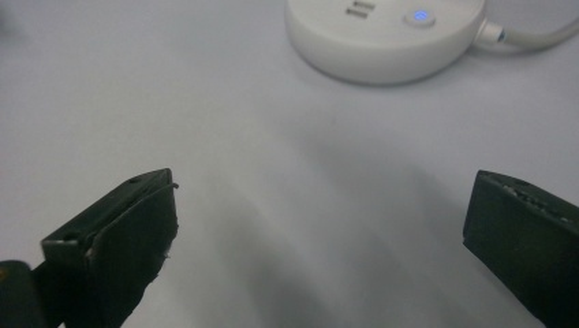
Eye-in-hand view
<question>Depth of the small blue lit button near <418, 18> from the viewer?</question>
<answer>~15.6 centimeters</answer>
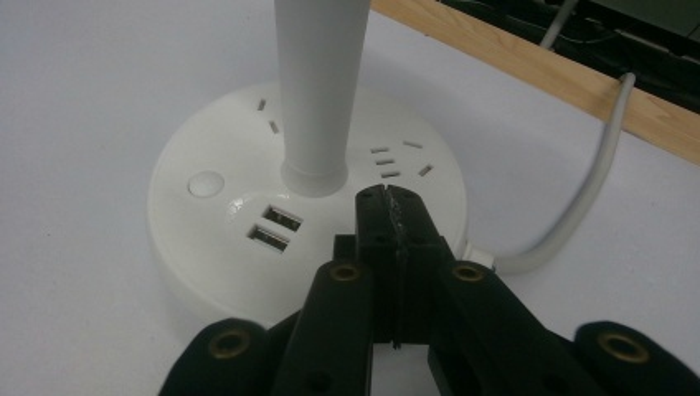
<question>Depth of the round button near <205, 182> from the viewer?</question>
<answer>~12.6 centimeters</answer>
